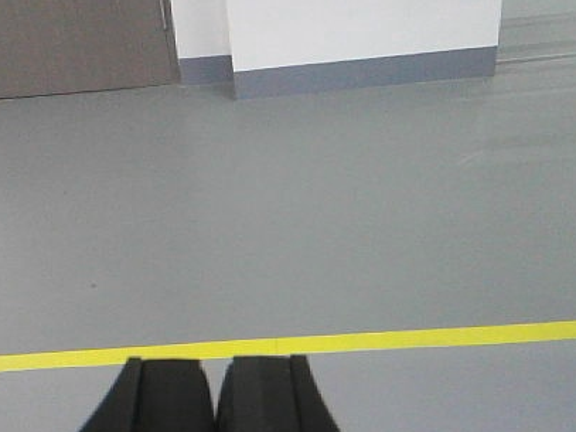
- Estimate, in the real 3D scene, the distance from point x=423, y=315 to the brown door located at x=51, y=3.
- 205 cm
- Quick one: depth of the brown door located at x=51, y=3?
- 277 cm
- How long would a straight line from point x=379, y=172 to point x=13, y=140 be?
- 138 cm
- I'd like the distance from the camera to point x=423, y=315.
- 153 cm
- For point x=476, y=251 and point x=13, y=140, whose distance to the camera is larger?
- Point x=13, y=140
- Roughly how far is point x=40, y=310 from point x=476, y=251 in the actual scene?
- 105 cm
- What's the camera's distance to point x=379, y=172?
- 212 cm
